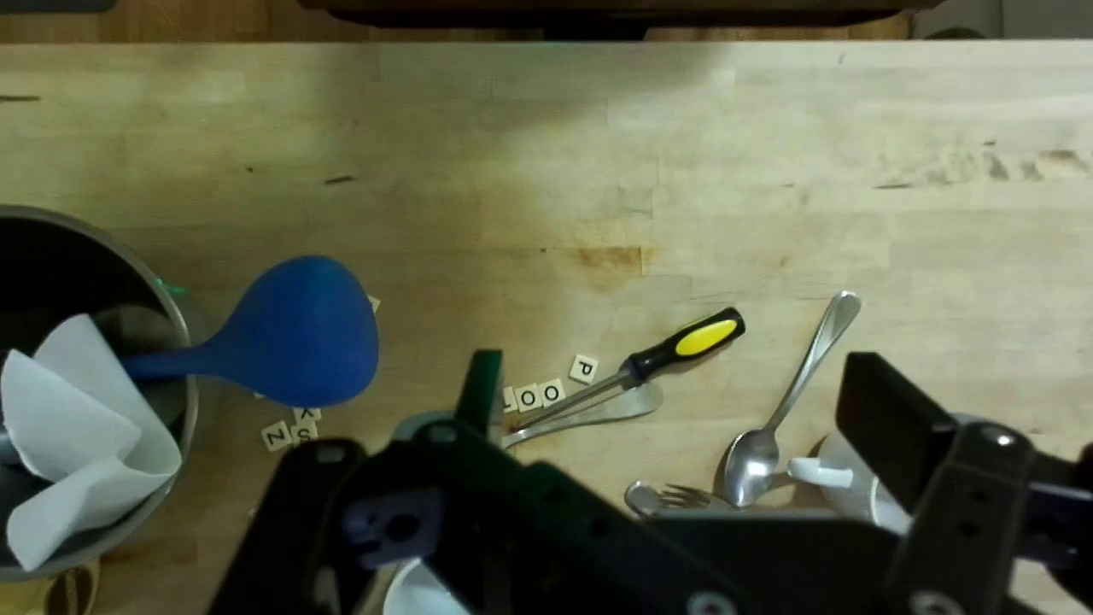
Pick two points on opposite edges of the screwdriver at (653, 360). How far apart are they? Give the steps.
Real span ~ 19.1 cm
Endpoints: (520, 428), (741, 317)
Span in the image = sqrt((741 - 520)**2 + (428 - 317)**2) = 247 px
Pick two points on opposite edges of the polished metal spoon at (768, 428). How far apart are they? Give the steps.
Real span ~ 18.8 cm
Endpoints: (731, 502), (838, 293)
Span in the image = sqrt((838 - 731)**2 + (502 - 293)**2) = 235 px
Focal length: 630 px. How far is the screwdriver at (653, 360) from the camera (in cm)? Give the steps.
Distance from the camera = focal length * real span / span in the image = 630 * 19.1 / 247 = 48.7 cm
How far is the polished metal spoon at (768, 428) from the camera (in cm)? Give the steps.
Distance from the camera = focal length * real span / span in the image = 630 * 18.8 / 235 = 50.4 cm
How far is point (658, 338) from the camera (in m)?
0.499
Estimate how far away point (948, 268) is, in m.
0.512
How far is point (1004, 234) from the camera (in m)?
0.514
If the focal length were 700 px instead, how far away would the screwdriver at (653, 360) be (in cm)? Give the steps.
Distance from the camera = focal length * real span / span in the image = 700 * 19.1 / 247 = 54.1 cm
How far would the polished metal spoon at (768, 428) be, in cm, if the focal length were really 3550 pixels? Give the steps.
Distance from the camera = focal length * real span / span in the image = 3550 * 18.8 / 235 = 284.0 cm
